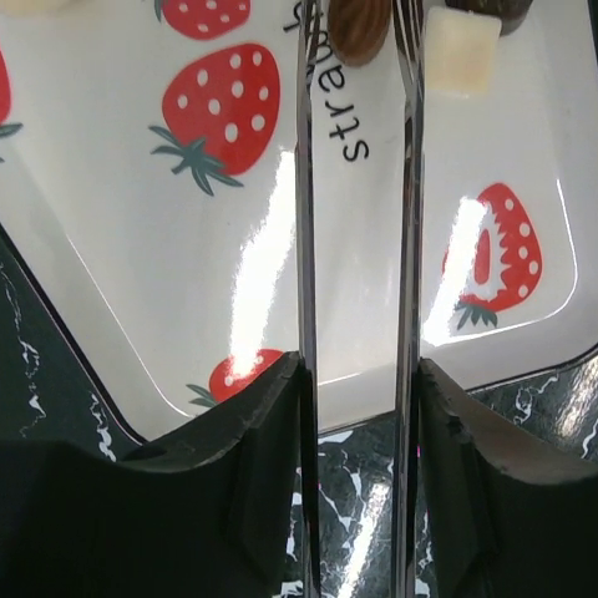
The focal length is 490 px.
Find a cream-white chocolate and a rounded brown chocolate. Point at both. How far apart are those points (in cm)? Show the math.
Cream-white chocolate: at (460, 44), depth ≈ 18.7 cm
Rounded brown chocolate: at (358, 24), depth ≈ 18.1 cm
Offset across the image ≈ 4.0 cm
Depth offset = 18.7 − 18.1 = 0.6 cm
Total distance = √(offset across the image² + depth offset²) = √(4.0² + 0.6²) = 4.0 cm
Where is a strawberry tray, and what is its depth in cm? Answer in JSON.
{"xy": [131, 125], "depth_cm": 20.5}
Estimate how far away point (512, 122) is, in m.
0.20
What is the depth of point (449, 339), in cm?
23.9
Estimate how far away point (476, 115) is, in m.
0.20
